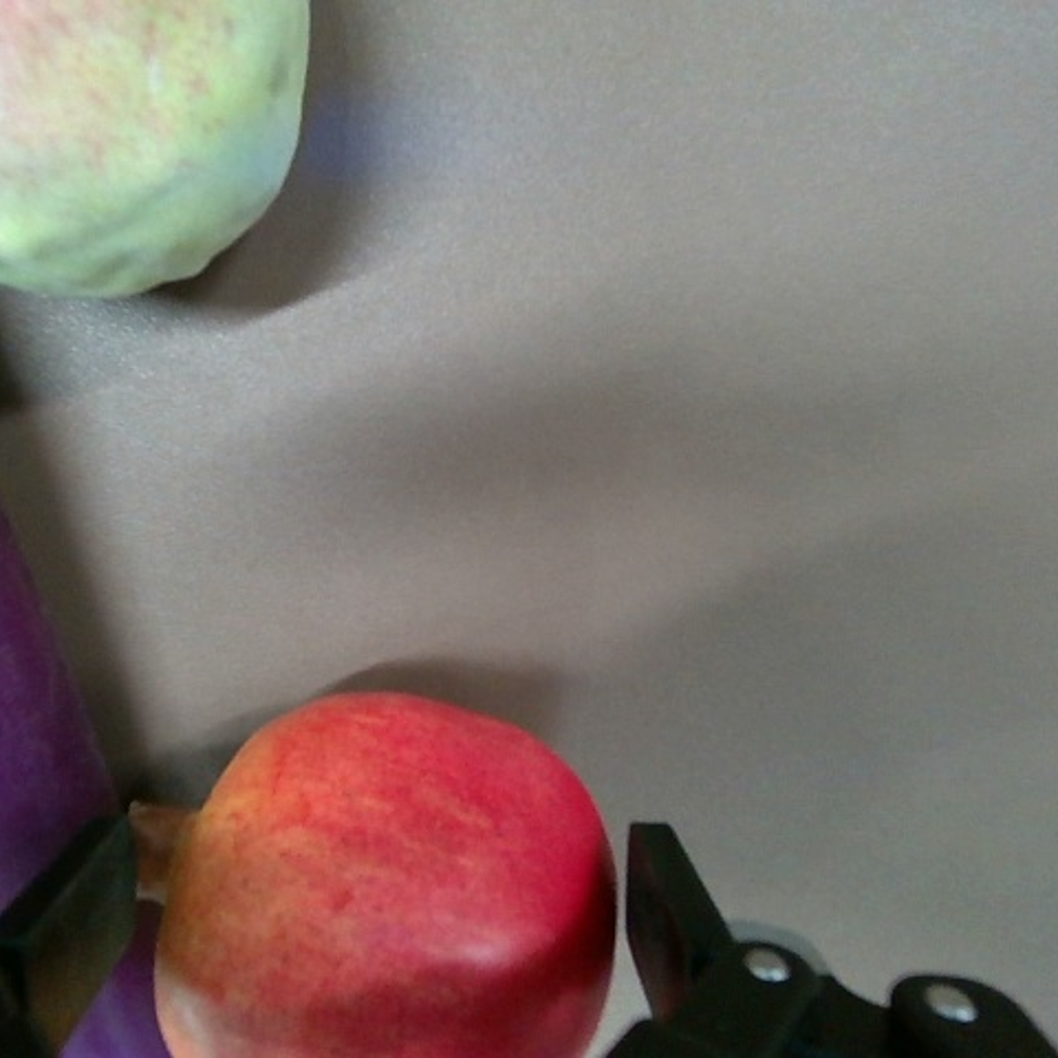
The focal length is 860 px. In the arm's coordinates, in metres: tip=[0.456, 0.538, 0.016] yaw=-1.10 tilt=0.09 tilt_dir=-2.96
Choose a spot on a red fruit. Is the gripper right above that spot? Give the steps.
Red fruit: pixel (395, 882)
Going straight down, the gripper lands at: (387, 842)
Error right in the image ≈ 0.005 m
Error up in the image ≈ 0.018 m (measured parallel to the ground, though from here the point appears below the landing spot)
Image right, in the arm's axes = (cos(yaw), sin(yaw)) = (cos(-1.10), sin(-1.10)) = (0.454, -0.891)
Image up, in the arm's axes = (-sin(yaw), cos(yaw)) = (0.891, 0.454)
Move = error right * image right + error up * image up = 0.005 * (0.454, -0.891) + 0.018 * (0.891, 0.454) = (0.018, 0.004) m
New position = tip + move = (0.456, 0.538) + (0.018, 0.004) = (0.474, 0.542) m
Length of the move = sqrt(0.018^2 + 0.004^2) = 0.018 m
Lined up (within 0.02 m)? 0.018 < 0.02, so yes
